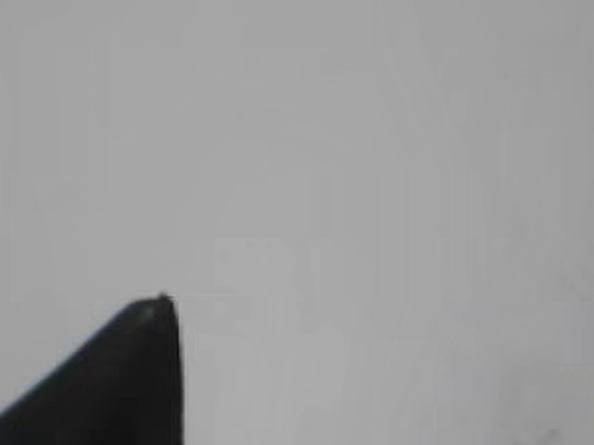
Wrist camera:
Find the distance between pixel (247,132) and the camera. The depth is 0.397 m.
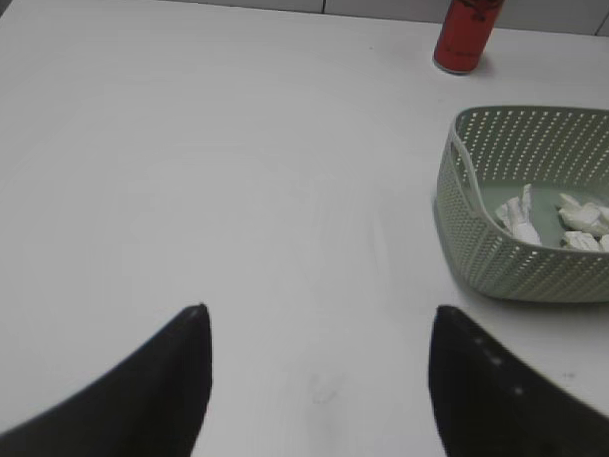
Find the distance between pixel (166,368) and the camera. The depth is 0.090 m.
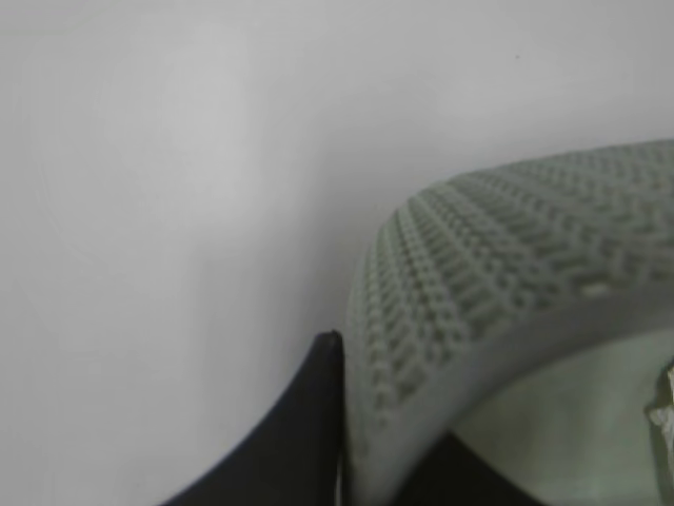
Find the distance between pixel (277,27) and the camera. The depth is 0.216 m.
